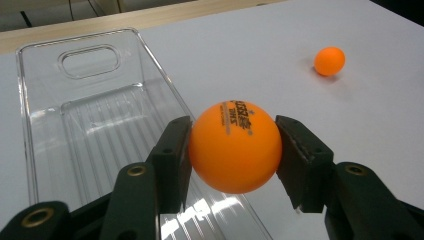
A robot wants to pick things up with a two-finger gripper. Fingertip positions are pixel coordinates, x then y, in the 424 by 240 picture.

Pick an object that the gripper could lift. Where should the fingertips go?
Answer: [[307, 66], [342, 73]]

